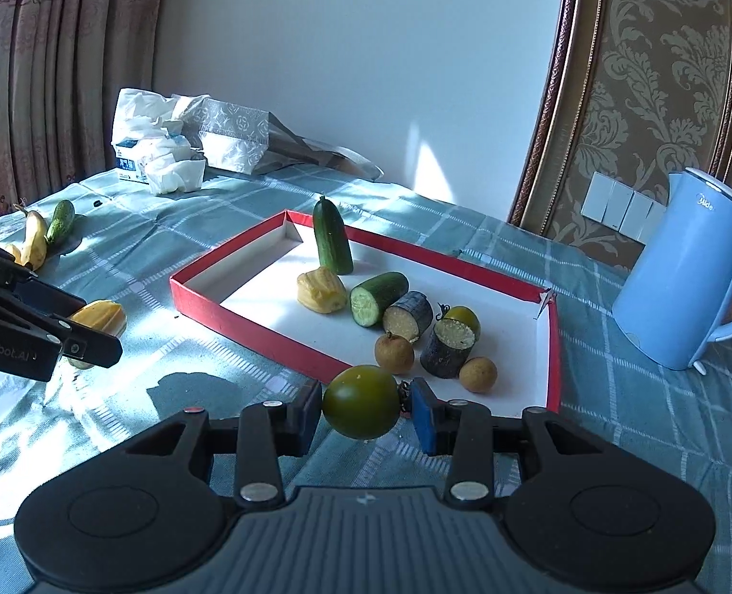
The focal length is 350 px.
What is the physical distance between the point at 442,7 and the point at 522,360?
0.705 meters

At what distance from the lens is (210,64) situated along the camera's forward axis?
852mm

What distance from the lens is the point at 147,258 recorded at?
0.339 metres

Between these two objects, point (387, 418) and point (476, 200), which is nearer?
point (387, 418)

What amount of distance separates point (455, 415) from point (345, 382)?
0.050m

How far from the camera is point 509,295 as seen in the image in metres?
0.356

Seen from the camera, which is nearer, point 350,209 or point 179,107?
point 350,209

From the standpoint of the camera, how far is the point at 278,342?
241 mm

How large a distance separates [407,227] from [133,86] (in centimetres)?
113.1

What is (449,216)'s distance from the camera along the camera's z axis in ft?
1.836

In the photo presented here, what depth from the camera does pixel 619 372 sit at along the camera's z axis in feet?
1.004

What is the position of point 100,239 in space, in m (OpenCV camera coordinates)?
(-0.340, -0.075, 0.366)

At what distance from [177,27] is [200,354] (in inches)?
48.08

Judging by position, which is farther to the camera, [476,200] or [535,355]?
[476,200]

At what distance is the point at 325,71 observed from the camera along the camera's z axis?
0.740 metres

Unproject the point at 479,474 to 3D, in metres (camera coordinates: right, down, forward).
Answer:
(0.022, 0.034, 0.061)

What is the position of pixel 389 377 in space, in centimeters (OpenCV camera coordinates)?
(0.9, 3.2, 14.0)

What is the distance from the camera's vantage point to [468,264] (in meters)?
0.364

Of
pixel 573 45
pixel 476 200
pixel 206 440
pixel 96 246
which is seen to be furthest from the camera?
pixel 476 200

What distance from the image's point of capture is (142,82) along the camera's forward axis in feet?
3.050

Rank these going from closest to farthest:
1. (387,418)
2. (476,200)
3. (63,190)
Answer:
(387,418), (63,190), (476,200)

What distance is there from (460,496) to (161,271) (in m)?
0.358

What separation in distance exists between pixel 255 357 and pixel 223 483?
0.115 meters
